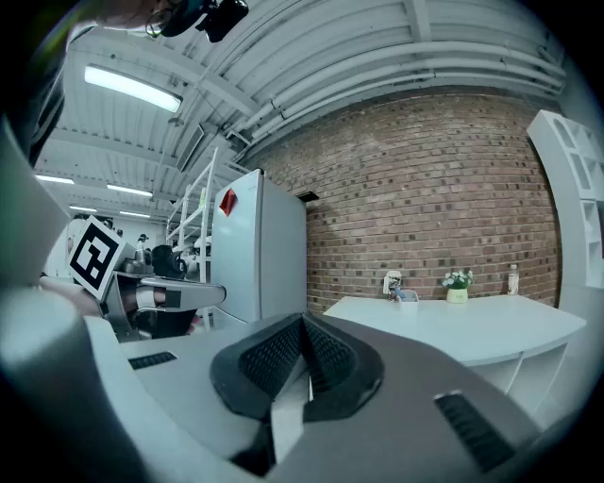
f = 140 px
From where the picture was taken, point (344,196) is about 1057 mm away.
From where the picture was taken, point (334,187) is about 1111 mm away.
From where the picture was taken, point (287,121) is about 1257 mm away.
From where the picture was taken, point (216,247) is about 868 mm away.
